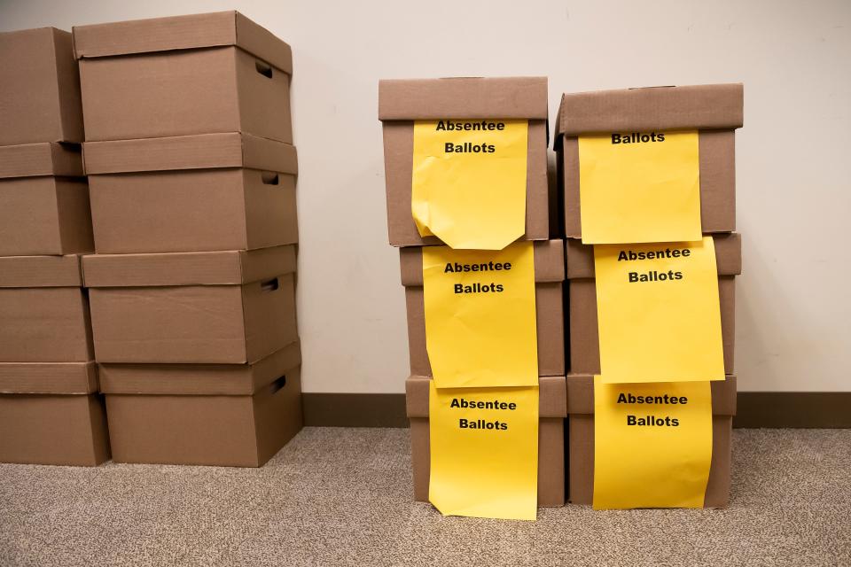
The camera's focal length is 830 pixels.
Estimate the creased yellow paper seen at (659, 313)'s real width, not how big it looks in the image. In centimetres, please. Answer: Approximately 22.9 cm.
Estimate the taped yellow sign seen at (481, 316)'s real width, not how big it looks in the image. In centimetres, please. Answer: Approximately 21.2 cm.
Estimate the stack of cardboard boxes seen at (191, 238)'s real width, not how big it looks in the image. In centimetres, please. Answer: Approximately 45.5 cm.
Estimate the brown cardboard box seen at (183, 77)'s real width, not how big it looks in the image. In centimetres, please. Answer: Approximately 25.8 cm.
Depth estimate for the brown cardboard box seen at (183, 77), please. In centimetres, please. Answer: Roughly 182.0 cm from the viewpoint.
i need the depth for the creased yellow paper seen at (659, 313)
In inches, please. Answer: Its depth is about 61.6 in.
